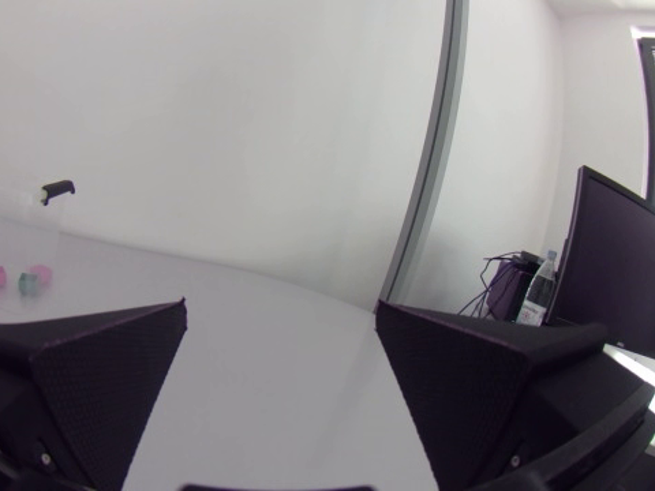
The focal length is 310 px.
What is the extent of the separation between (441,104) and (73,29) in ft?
3.20

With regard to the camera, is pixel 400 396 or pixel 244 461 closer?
pixel 244 461

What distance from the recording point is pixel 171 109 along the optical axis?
63.2 centimetres

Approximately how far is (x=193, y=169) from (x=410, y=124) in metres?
0.67

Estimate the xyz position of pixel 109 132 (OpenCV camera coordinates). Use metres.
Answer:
(-0.518, -0.272, 0.578)

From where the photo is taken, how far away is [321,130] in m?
0.81

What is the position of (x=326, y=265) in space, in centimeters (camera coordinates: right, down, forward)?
(-0.2, 5.9, 93.1)

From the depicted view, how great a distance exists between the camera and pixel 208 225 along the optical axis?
75.1 cm

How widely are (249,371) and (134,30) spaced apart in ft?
2.66

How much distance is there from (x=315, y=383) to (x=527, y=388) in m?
0.41

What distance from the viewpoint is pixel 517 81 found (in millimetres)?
1162

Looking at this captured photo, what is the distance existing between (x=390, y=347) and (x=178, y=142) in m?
0.74

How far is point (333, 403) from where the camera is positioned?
37.5 centimetres

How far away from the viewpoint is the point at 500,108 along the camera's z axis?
3.723 feet

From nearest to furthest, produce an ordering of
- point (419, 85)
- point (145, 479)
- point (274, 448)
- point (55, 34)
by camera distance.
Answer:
1. point (145, 479)
2. point (274, 448)
3. point (55, 34)
4. point (419, 85)

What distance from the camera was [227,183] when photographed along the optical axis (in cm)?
74.4

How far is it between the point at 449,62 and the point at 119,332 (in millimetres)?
851

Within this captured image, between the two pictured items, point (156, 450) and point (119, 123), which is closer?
point (156, 450)

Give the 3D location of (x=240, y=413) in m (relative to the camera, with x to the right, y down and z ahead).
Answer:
(-0.091, 0.191, 0.303)

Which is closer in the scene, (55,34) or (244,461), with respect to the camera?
(244,461)

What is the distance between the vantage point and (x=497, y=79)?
1.09 meters

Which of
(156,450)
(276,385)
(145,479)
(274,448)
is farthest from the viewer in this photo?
(276,385)

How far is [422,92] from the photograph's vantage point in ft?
3.00
